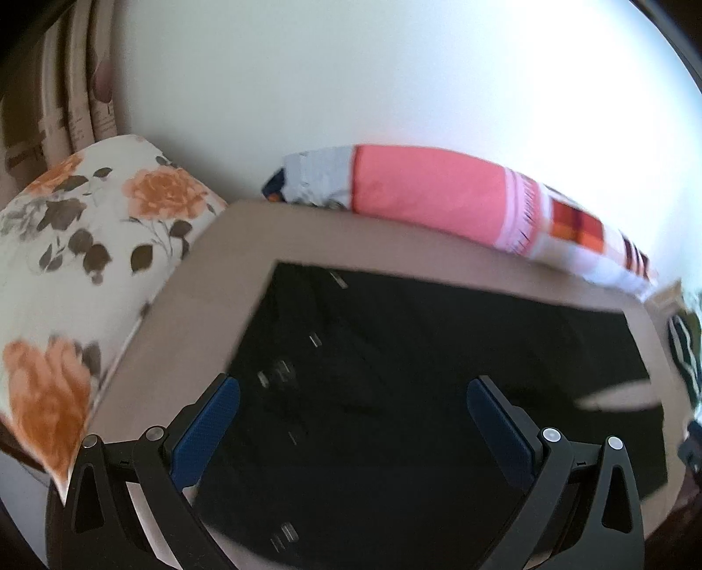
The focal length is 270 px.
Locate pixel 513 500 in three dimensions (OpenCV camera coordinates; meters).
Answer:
(0.168, 0.213, 0.182)

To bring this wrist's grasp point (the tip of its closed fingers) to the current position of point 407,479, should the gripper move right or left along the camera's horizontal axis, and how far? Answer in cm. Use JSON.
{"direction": "right", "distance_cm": 5.1}

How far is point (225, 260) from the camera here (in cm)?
39.1

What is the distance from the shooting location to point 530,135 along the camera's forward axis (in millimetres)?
370

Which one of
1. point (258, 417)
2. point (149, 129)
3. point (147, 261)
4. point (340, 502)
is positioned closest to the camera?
point (340, 502)

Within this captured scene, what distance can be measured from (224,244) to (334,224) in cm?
19.9

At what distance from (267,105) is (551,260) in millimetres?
671

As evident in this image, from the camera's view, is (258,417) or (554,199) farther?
(554,199)

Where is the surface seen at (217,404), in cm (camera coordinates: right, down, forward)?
(-5.1, 4.1, 8.7)

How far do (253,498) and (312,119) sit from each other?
1.973 feet

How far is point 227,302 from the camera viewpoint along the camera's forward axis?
337mm

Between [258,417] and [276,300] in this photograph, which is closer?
[258,417]

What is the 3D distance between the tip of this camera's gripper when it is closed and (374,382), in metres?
0.15

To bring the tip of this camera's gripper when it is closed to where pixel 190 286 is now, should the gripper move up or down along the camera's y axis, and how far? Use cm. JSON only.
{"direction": "up", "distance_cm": 5.0}

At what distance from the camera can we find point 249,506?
0.554ft

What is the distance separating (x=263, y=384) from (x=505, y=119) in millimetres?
582

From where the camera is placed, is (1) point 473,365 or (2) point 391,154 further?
(2) point 391,154

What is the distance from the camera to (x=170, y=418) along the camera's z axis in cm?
22.1

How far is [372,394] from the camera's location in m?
0.26

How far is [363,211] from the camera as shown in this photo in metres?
0.50

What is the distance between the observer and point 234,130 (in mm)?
487

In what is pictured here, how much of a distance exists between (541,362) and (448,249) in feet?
0.83

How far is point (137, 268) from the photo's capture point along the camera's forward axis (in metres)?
0.30

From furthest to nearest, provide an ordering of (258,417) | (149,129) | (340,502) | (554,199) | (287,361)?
1. (149,129)
2. (554,199)
3. (287,361)
4. (258,417)
5. (340,502)

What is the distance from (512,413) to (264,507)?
216mm

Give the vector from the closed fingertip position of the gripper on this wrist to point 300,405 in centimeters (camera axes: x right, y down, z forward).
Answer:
(-5.0, 7.1, 11.4)

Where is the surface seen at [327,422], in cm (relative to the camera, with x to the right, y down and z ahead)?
(-2.3, 11.9, 23.6)
